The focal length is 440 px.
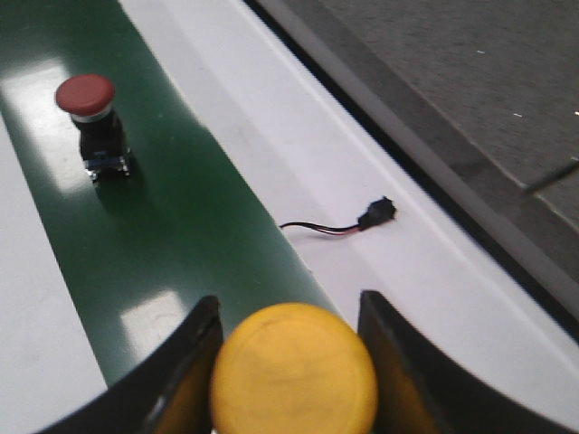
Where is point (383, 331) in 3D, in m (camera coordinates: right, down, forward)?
(0.020, 0.025, 0.091)

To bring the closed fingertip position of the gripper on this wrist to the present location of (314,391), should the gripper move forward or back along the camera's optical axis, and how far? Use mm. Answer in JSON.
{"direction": "back", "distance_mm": 30}

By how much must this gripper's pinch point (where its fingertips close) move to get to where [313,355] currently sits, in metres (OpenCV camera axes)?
(0.002, -0.002, -0.026)

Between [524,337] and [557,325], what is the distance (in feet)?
0.11

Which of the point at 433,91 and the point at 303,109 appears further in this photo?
the point at 303,109

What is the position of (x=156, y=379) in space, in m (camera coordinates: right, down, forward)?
(-0.022, 0.029, 0.076)

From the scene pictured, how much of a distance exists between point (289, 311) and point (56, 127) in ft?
1.15

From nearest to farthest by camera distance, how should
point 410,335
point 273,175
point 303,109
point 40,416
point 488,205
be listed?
point 410,335, point 40,416, point 488,205, point 273,175, point 303,109

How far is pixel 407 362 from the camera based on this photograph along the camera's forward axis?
79mm

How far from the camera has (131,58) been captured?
43.6 centimetres

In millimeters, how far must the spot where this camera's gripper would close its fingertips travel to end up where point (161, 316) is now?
193

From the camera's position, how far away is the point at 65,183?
34.2 cm

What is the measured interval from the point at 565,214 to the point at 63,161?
383 mm

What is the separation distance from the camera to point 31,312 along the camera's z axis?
0.35m

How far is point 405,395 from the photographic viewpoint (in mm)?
77

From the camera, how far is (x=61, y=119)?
1.254 ft

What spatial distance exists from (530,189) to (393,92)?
6.05 inches

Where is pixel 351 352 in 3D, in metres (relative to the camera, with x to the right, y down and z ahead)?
(0.013, 0.030, 0.092)

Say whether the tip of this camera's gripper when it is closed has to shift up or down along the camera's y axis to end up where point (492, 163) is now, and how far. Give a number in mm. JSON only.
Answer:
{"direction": "up", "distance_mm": 67}

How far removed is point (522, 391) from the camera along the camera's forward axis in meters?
0.34

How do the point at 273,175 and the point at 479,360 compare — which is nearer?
the point at 479,360

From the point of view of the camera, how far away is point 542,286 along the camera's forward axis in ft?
1.28

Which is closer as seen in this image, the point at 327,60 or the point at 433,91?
the point at 433,91

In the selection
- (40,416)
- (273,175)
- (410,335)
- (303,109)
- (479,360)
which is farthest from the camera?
(303,109)

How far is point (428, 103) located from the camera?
394mm

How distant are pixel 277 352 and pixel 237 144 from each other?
0.39 meters

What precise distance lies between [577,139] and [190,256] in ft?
1.09
